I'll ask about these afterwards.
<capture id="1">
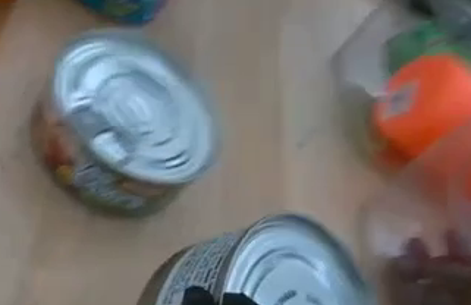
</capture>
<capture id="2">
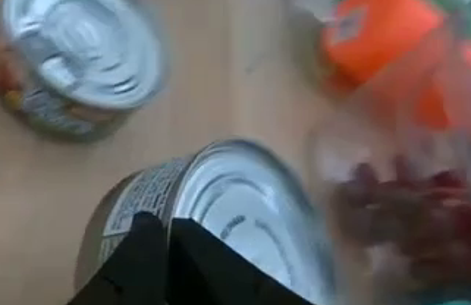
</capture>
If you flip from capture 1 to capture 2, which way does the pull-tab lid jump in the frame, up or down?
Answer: Up.
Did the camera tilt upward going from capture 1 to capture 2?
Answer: No.
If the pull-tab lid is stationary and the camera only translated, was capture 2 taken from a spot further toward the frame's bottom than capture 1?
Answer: Yes.
